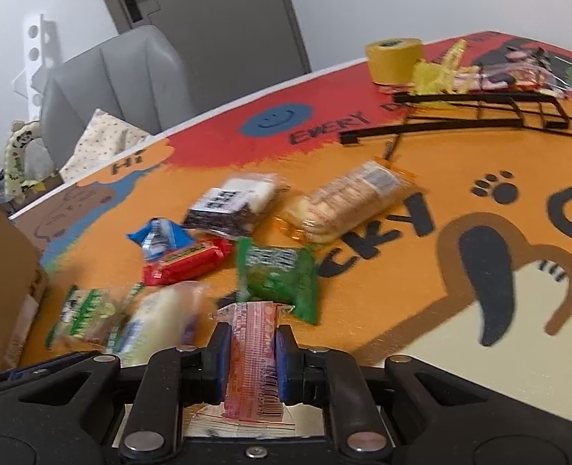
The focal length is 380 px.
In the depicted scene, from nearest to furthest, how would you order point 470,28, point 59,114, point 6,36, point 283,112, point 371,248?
point 371,248, point 283,112, point 470,28, point 59,114, point 6,36

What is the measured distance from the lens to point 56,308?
30.0cm

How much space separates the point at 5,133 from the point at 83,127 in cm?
111.7

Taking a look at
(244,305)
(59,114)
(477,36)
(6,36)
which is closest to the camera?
(244,305)

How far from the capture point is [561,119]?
1.047ft

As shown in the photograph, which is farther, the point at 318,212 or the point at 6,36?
the point at 6,36

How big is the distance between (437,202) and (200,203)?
0.625 ft

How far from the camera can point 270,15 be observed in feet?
5.847

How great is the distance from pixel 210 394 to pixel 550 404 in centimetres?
16.9

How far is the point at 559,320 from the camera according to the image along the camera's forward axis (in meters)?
0.176

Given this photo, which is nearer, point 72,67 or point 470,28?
point 470,28

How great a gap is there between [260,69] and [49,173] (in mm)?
1219

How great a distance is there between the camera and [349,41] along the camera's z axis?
1.406 m

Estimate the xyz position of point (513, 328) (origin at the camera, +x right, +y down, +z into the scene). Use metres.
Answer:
(0.131, 0.053, 0.184)

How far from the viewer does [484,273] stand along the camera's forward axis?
21.8 cm

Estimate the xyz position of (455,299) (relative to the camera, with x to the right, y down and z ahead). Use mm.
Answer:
(103, 40, 211)

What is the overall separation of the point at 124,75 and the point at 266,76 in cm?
114.2

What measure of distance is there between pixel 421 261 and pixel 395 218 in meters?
0.048

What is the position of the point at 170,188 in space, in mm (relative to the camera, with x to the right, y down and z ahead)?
(-128, -50, 410)

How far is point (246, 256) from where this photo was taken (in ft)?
0.764

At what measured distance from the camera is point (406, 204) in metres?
0.286

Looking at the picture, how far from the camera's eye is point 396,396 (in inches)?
3.25
